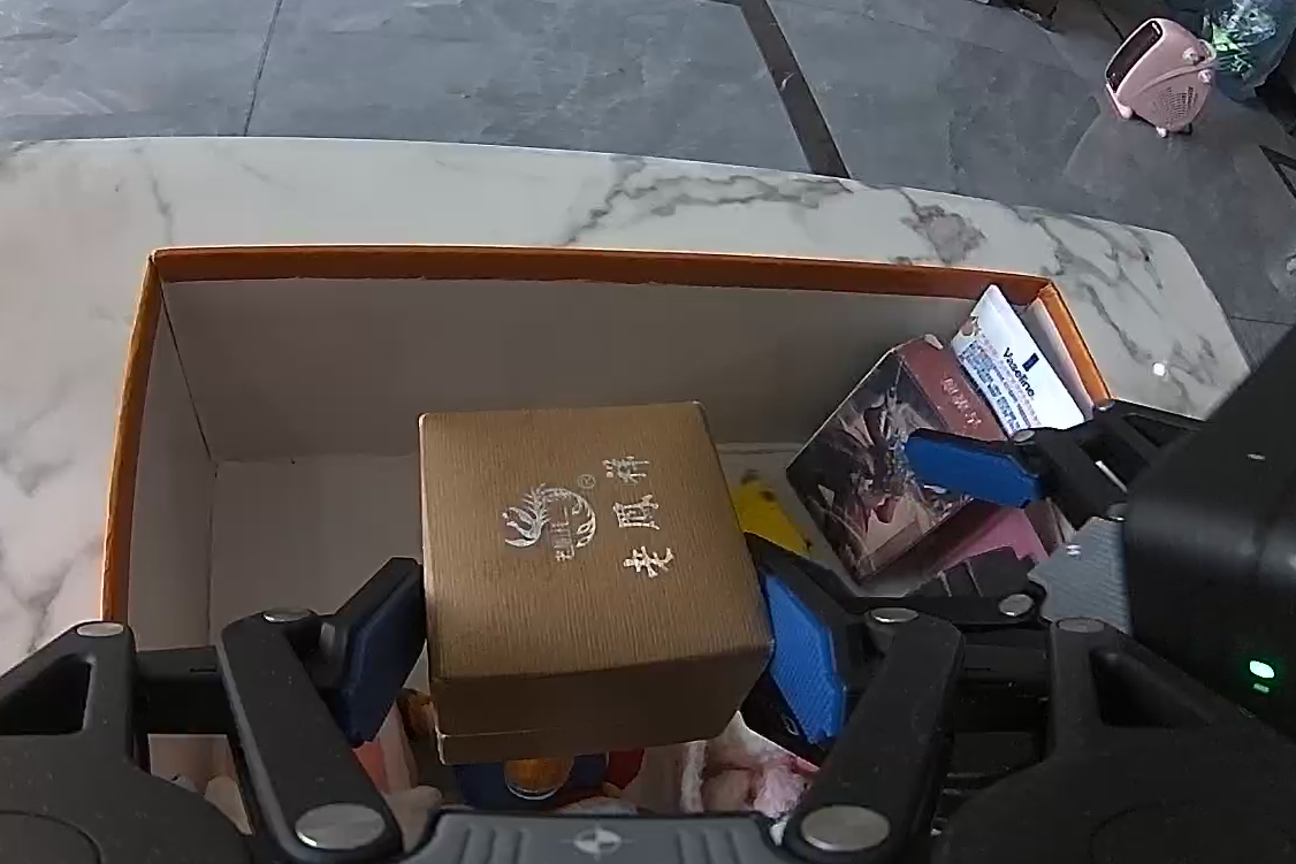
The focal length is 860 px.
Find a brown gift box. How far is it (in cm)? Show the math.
Position in the image: (595, 612)
Endpoints: (426, 589), (754, 572)
Size in the image = √((754 - 426)² + (589 - 572)²) = 328 px
True size ≈ 5.3 cm
Depth = focal length × true size / size in the image = 860 × 5.3 / 328 = 13.9 cm
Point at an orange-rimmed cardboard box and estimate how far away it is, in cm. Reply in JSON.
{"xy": [282, 374], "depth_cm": 25.1}
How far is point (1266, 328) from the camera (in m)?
1.289
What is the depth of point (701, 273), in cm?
24.7
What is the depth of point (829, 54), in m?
1.345
